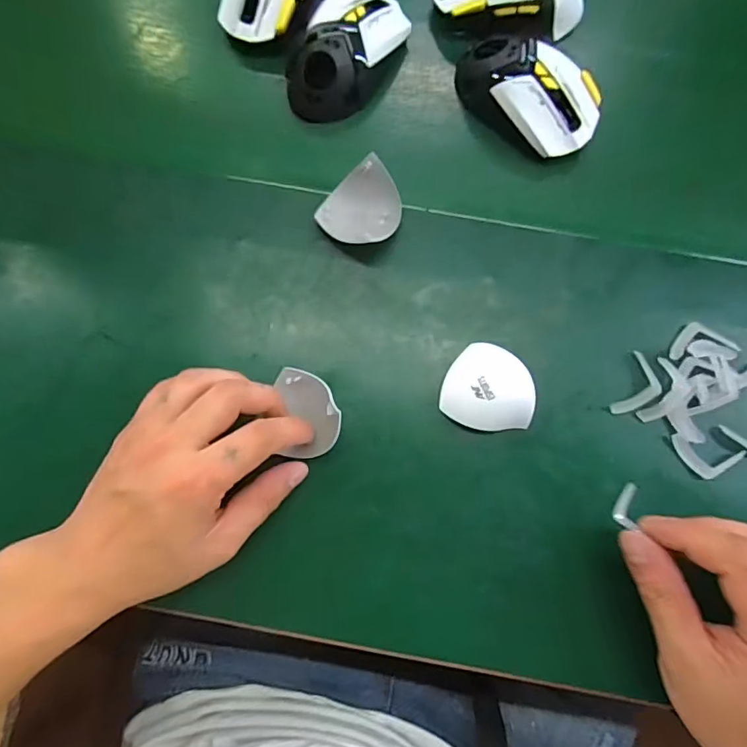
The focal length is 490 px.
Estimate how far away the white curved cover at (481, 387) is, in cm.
32.5
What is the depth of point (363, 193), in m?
0.34
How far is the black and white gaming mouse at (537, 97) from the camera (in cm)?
37.4
